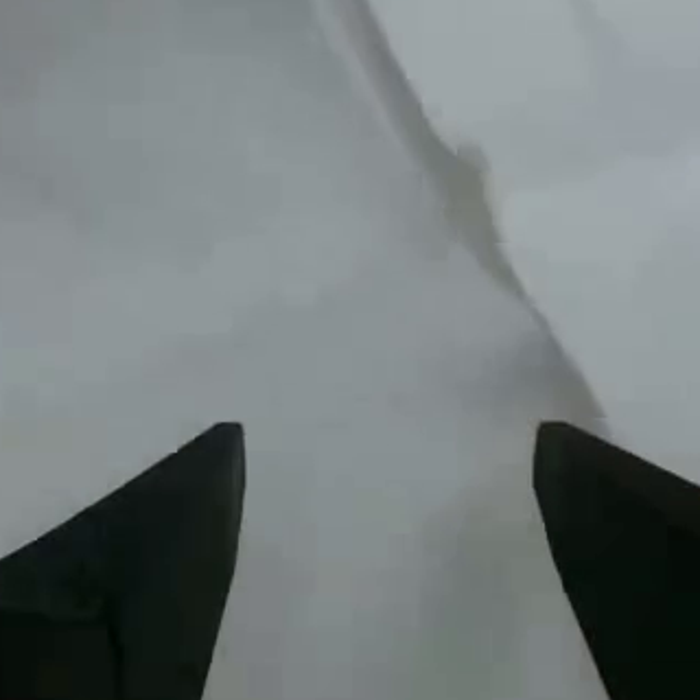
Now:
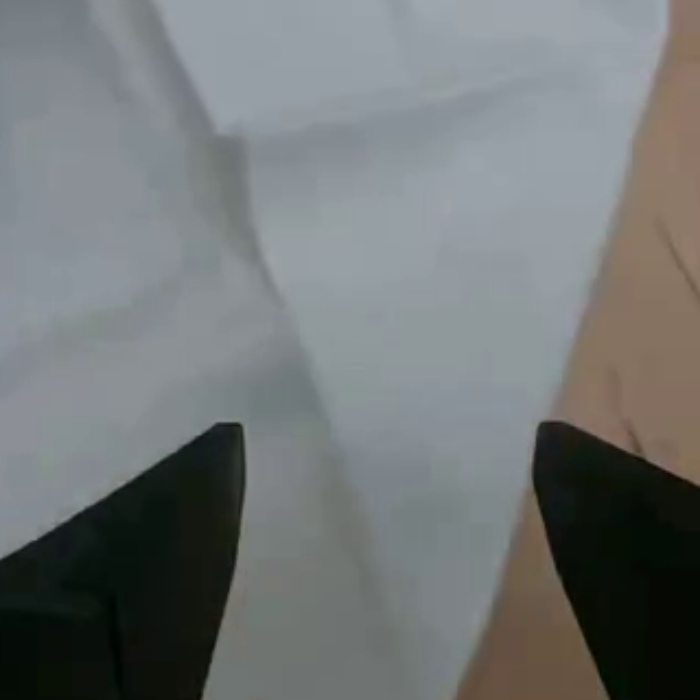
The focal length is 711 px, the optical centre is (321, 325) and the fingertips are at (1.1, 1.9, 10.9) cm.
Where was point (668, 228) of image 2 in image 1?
out of view
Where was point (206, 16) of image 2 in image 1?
[426, 27]
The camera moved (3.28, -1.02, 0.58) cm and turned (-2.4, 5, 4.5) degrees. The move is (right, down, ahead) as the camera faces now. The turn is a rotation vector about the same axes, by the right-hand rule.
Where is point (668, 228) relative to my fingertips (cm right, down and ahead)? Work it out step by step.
Match in image 1: out of view, so can't triangulate
Depth ≈ 16.1 cm
Right of the camera = (x - centre x) × depth / focal length = (668 - 321) × 16.1 / 711 = 7.9 cm
Down from the camera = (y - centre y) × depth / focal length = (228 - 325) × 16.1 / 711 = -2.2 cm
Offset = (right, down, depth) - fingertips = (7.9, -2.2, 16.1) - (1.1, 1.9, 10.9) = (6.8, -4.1, 5.2) cm
Would the fingertips close on that exact spot? no
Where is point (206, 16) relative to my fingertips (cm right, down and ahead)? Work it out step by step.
Match in image 1: (426, 27)
Lens distortion: small
Without the rotation = (426, 27) rotated by (2.4, -5, -4.5) degrees = (340, -11)
Shift in x = 340 - 206 = 134 px
Pixels from centre = 340 - 321 = 19 px
Depth = (focal length × move right - pixels from centre × move ahead) / shift = (711 × 3.28 - 19 × 0.58) / 134 = (2332.08 - 11.02) / 134 = 2321.06 / 134 = 17.3 cm
Right of the camera = (x - centre x) × depth / focal length = (206 - 321) × 17.3 / 711 = -2.8 cm
Down from the camera = (y - centre y) × depth / focal length = (16 - 325) × 17.3 / 711 = -7.5 cm
Offset = (right, down, depth) - fingertips = (-2.8, -7.5, 17.3) - (1.1, 1.9, 10.9) = (-3.9, -9.4, 6.4) cm
Would the fingertips close on that exact spot? no
